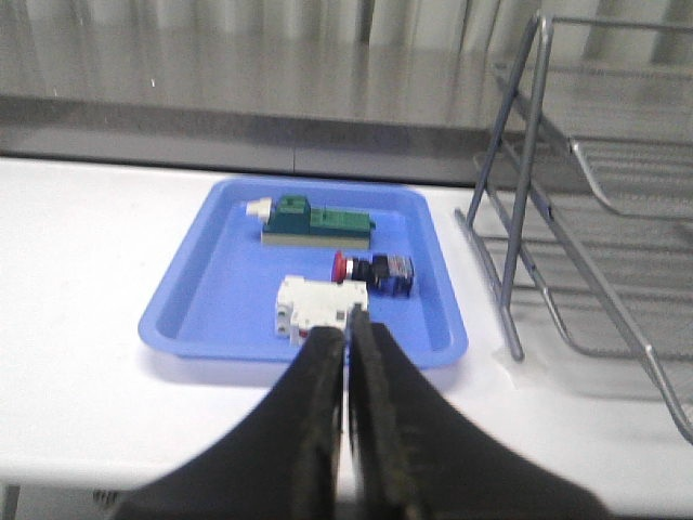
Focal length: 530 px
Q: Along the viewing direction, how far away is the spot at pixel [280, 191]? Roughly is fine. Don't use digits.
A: twenty-six inches
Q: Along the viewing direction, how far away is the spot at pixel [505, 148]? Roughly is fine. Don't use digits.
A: twenty-one inches
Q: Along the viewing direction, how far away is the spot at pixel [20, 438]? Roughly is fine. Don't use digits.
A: fourteen inches
